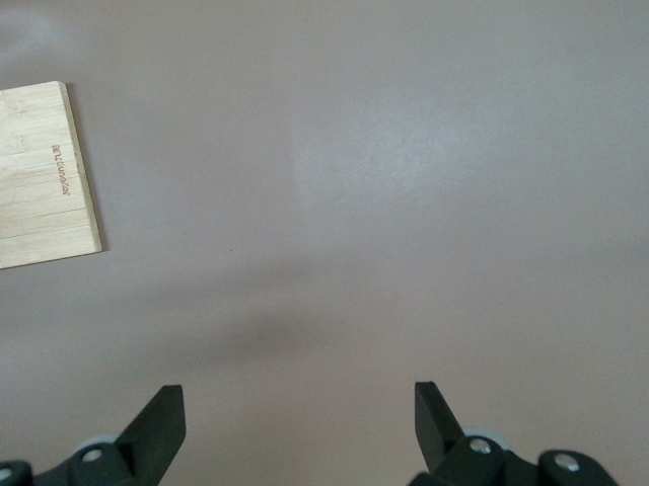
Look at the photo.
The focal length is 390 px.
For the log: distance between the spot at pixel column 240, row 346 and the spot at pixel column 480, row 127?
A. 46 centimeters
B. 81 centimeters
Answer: A
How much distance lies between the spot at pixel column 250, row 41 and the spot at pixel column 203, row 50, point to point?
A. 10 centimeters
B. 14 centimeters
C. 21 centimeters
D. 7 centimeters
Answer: D
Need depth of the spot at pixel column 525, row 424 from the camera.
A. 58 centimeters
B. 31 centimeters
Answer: A
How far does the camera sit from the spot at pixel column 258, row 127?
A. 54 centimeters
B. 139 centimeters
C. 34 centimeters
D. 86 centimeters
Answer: A
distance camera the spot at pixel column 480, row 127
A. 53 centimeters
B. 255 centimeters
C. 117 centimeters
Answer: A
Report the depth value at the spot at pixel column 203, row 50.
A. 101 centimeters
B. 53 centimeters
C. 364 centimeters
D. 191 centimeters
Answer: B
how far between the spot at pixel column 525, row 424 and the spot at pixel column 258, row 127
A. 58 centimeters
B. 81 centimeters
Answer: A
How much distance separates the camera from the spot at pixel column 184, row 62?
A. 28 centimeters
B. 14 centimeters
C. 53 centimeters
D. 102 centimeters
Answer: C
